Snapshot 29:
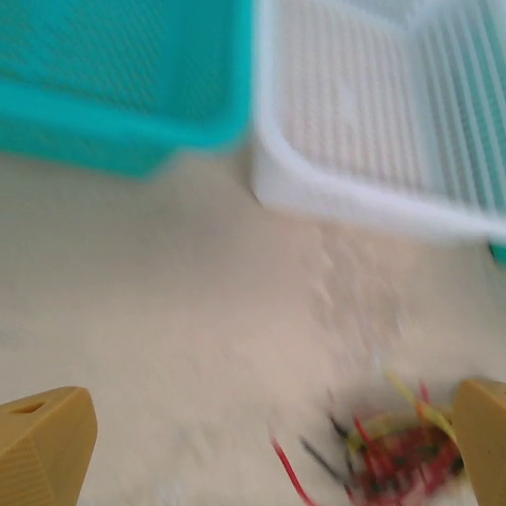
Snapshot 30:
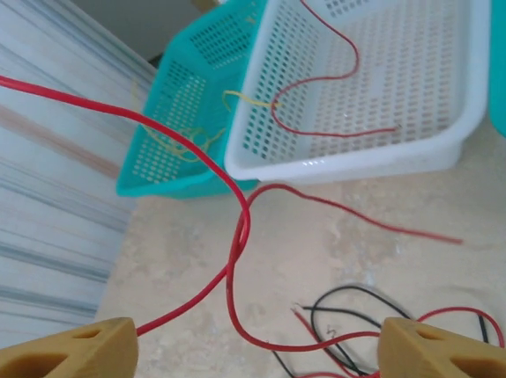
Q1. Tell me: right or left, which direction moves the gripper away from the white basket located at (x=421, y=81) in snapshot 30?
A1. left

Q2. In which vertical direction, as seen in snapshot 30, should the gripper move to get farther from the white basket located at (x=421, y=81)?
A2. down

